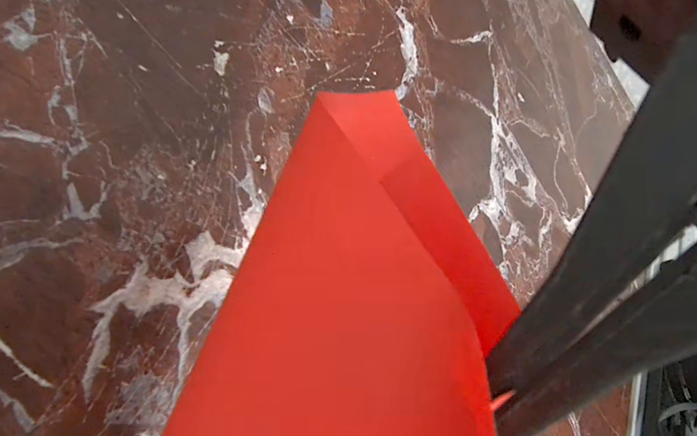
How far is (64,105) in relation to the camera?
19.4cm

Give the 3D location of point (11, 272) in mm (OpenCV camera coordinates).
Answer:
(-90, 14, 167)

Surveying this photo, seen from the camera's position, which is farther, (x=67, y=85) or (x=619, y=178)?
(x=67, y=85)

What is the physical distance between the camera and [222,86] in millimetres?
238

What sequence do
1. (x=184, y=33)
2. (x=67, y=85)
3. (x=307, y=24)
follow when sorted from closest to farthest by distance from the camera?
(x=67, y=85)
(x=184, y=33)
(x=307, y=24)

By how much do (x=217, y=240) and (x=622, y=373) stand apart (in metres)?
0.149

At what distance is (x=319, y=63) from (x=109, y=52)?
99mm

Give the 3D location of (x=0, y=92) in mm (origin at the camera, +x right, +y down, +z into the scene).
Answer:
(-100, -33, 183)

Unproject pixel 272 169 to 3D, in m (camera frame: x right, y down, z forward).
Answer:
(-0.029, -0.017, 0.240)

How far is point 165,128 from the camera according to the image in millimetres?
215

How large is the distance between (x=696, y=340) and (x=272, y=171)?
6.90 inches

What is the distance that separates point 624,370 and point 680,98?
4.3cm

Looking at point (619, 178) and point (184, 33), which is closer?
point (619, 178)

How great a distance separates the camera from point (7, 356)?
0.159 meters

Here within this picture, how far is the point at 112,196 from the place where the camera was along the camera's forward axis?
19.3 cm

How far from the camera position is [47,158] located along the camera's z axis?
0.606 feet

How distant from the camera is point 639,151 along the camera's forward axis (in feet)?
0.319

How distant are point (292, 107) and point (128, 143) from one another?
78 millimetres

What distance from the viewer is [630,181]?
98 mm

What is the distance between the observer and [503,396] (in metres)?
0.108

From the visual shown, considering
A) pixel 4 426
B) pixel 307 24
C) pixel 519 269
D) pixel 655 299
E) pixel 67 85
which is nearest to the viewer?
pixel 655 299

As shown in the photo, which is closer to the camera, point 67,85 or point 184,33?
point 67,85
